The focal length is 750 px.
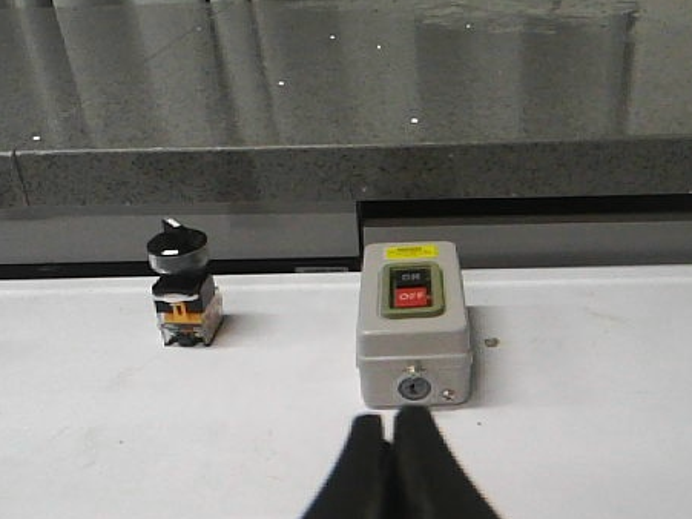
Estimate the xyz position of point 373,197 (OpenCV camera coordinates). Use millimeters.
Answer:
(18, -41, 502)

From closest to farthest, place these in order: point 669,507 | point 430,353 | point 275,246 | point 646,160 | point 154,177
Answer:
point 669,507 → point 430,353 → point 646,160 → point 154,177 → point 275,246

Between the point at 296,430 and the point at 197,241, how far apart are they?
0.128 metres

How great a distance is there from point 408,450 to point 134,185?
0.446 meters

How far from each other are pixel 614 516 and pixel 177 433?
217mm

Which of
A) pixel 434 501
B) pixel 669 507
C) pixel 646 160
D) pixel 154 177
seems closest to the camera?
pixel 434 501

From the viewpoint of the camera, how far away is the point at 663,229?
0.512 meters

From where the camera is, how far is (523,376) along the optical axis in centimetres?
41.6

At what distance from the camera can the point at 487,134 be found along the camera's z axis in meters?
0.492

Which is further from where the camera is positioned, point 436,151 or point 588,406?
point 436,151

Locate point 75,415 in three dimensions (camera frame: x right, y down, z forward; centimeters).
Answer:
(-14.5, 8.4, 41.7)

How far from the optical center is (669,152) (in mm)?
468

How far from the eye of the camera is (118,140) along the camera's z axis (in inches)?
20.44

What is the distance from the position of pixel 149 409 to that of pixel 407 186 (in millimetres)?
211

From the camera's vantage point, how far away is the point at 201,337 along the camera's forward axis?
46.2cm

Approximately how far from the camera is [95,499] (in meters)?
0.359

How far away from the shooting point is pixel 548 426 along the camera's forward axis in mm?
379

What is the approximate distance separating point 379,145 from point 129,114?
0.206 m

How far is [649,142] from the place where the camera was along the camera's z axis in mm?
466

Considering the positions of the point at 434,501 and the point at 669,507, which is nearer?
the point at 434,501

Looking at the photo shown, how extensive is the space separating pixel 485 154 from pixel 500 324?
0.359 feet

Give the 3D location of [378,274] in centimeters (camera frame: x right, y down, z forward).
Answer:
(1.8, 0.8, 42.7)

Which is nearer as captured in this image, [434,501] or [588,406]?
[434,501]
